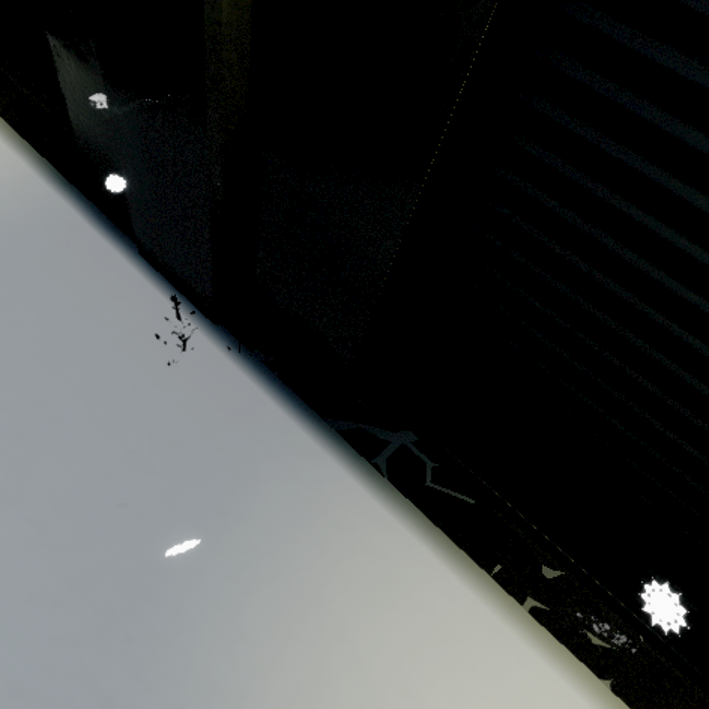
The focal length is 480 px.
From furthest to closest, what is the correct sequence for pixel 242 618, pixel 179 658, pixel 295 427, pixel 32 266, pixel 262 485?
pixel 32 266
pixel 295 427
pixel 262 485
pixel 242 618
pixel 179 658

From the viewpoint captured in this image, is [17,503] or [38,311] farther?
[38,311]

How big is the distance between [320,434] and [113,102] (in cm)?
233

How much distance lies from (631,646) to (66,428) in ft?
12.3

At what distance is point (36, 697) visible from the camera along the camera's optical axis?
201cm

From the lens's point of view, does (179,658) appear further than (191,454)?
No

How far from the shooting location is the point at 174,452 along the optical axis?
2864 mm

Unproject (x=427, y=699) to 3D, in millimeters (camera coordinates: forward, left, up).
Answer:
(2431, -381, -1828)

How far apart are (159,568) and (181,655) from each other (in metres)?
0.46

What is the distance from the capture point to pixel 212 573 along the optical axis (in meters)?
2.52

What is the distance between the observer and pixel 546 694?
259 cm

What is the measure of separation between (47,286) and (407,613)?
330 cm

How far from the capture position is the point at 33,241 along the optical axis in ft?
11.7

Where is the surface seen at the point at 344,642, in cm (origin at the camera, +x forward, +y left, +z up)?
(250, 6, -158)

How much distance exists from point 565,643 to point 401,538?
1178 mm

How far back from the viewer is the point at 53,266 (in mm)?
3471

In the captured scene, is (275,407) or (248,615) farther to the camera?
(275,407)

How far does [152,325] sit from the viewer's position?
3391 mm

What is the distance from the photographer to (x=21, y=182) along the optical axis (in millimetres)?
3890

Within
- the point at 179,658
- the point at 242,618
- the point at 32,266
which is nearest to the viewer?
the point at 179,658

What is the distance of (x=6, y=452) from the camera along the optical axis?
261 cm

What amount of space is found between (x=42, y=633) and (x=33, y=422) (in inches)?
48.3

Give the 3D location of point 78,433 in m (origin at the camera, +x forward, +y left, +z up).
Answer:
(2.79, 1.71, -0.49)
